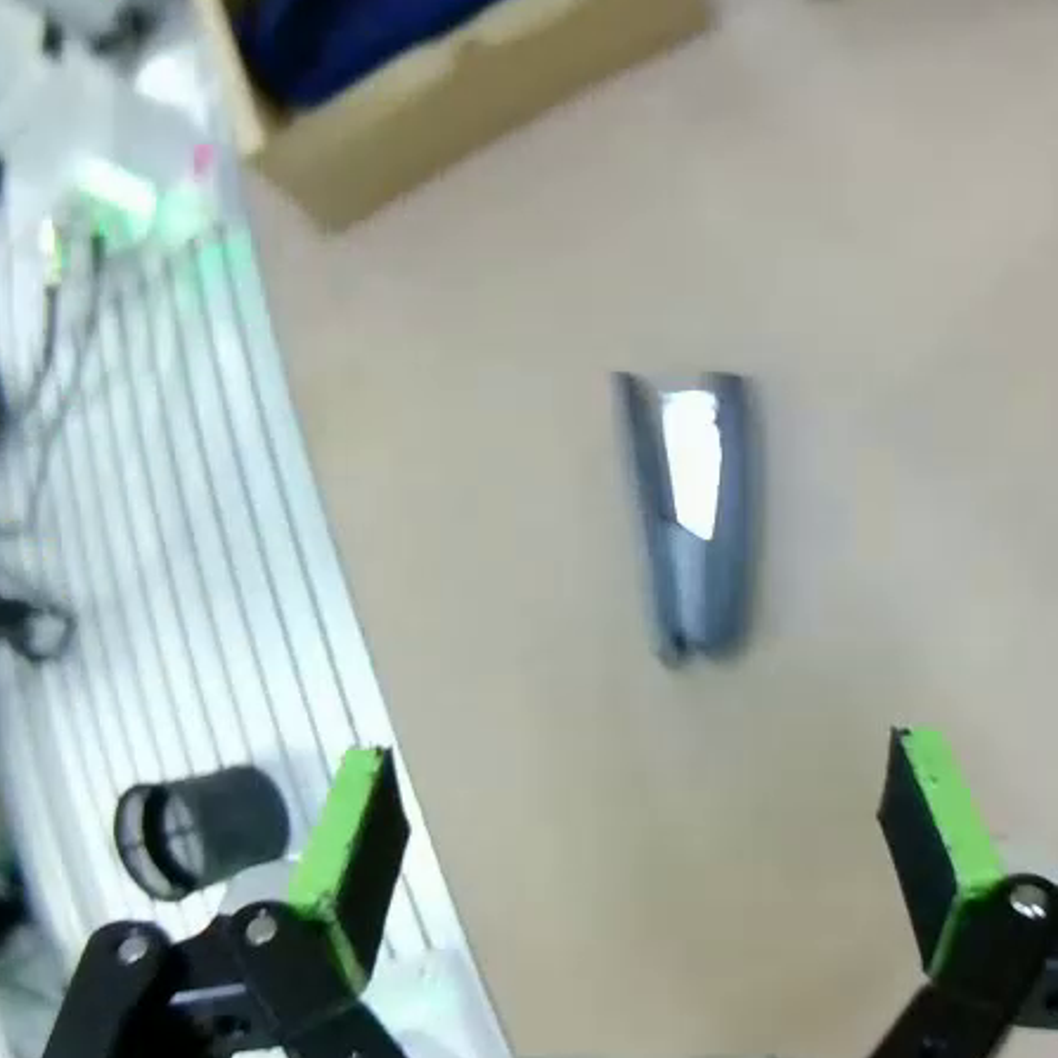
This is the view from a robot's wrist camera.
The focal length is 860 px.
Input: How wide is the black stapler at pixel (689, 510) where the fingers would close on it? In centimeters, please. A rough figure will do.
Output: 5 centimeters
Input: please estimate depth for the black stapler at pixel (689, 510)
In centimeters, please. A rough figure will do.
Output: 34 centimeters
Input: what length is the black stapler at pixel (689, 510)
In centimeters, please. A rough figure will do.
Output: 11 centimeters
